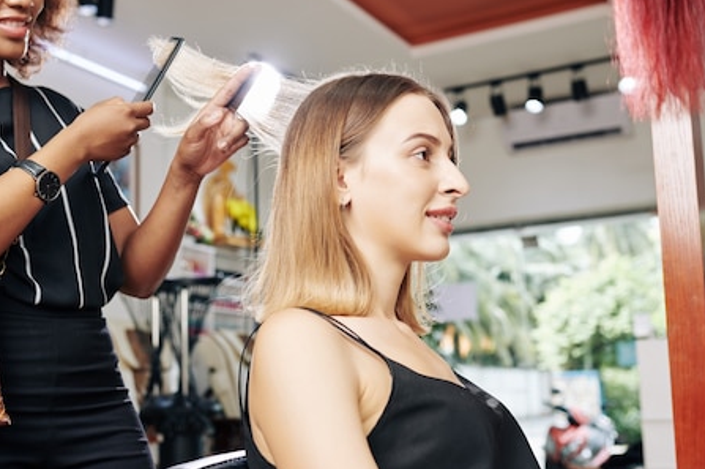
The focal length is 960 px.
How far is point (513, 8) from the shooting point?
574 centimetres

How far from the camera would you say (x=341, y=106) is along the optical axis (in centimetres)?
127

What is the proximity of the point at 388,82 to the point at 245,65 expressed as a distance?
0.22 metres

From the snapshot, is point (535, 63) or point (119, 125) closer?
point (119, 125)

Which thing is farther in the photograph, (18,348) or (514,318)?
(514,318)

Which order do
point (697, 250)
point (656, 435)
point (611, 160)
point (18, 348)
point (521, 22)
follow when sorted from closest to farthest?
1. point (18, 348)
2. point (697, 250)
3. point (656, 435)
4. point (521, 22)
5. point (611, 160)

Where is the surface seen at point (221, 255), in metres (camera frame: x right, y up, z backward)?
(-0.92, -0.14, -6.75)

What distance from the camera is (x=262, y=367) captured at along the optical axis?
1.00 metres

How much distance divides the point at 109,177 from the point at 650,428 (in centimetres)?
400

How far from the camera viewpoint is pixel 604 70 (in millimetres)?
6461

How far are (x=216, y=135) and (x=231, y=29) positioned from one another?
167 inches

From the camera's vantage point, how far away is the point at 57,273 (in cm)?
125

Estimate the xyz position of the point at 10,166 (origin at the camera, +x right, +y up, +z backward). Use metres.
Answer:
(-0.45, 0.09, -1.24)

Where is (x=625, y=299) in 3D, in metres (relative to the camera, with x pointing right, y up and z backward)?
(1.89, -0.45, -6.77)

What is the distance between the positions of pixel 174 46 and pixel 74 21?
371mm

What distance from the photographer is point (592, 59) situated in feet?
20.9

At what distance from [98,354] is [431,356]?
0.44 meters

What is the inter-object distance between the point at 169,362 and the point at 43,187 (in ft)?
15.2

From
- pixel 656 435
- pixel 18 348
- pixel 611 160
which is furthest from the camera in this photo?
pixel 611 160

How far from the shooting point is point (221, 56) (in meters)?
5.94

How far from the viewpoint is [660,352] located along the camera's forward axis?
481 centimetres

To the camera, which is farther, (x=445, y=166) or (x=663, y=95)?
(x=663, y=95)

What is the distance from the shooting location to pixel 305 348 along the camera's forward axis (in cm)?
99
